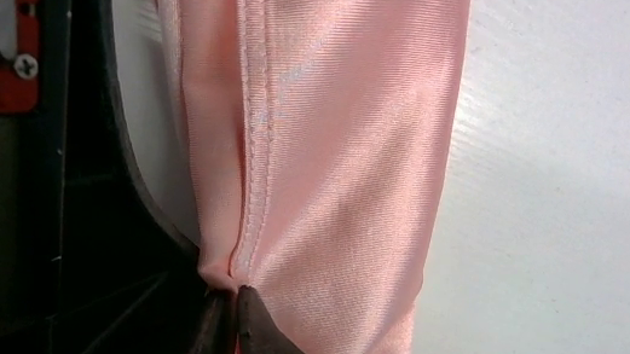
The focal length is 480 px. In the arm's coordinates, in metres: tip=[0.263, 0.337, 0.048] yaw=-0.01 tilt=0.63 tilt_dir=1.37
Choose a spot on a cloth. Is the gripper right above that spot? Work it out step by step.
Cloth: pixel (315, 54)
Going straight down, the gripper lands at: (232, 300)
Offset right in the image ≈ 0.025 m
Offset up in the image ≈ 0.072 m
Image right, in the arm's axes = (cos(yaw), sin(yaw)) = (cos(-0.01), sin(-0.01)) = (1.000, -0.010)
Image up, in the arm's axes = (-sin(yaw), cos(yaw)) = (0.010, 1.000)
Move = offset right * image right + offset up * image up = 0.025 * (1.000, -0.010) + 0.072 * (0.010, 1.000) = (0.026, 0.072) m
New position = tip + move = (0.263, 0.337) + (0.026, 0.072) = (0.289, 0.409) m
Distance to move = sqrt(0.026^2 + 0.072^2) = 0.077 m
Lined up (within 0.02 m)? 0.077 >= 0.02, so no
